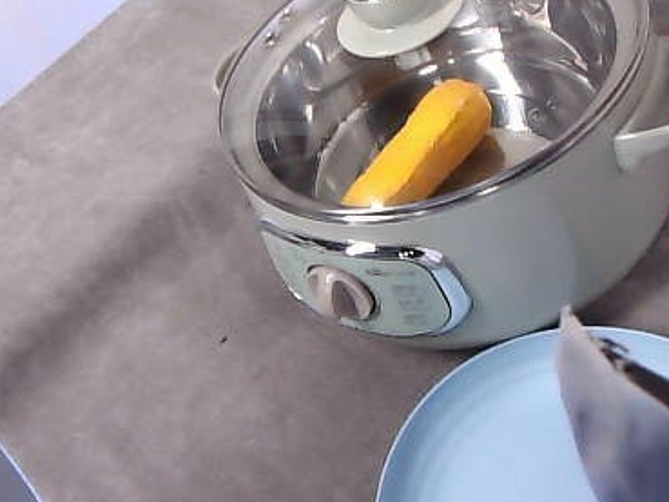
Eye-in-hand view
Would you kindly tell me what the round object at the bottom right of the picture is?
It is a light blue plate, partly covered by the gripper.
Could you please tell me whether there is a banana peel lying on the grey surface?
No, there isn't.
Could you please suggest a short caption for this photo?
Yellow food inside a lidded cooker
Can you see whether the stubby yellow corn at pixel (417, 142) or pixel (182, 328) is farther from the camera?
Pixel (182, 328).
